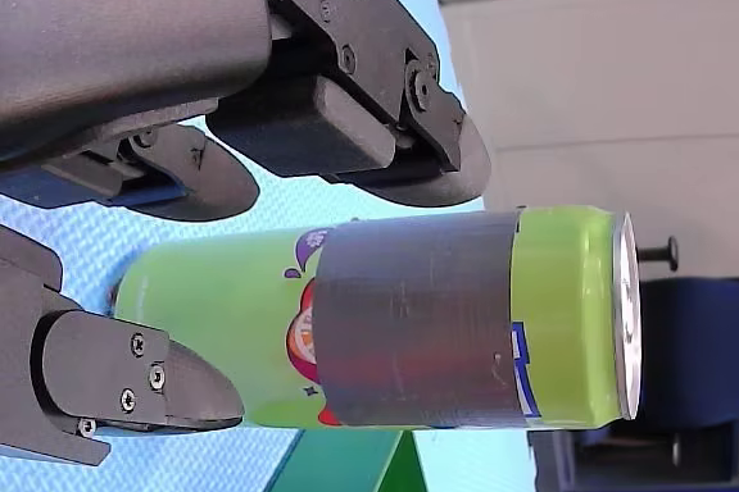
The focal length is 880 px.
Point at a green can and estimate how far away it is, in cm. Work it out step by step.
Pixel: (361, 323)
Edge pixels: (377, 222), (377, 426)
Apparent size = 426 - 222 = 204 px
True size ~ 5.1 cm
Depth = focal length * true size / apparent size = 880 * 5.1 / 204 = 22.0 cm
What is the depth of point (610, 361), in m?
0.190
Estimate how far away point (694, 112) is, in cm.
217.4
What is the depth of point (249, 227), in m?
0.320
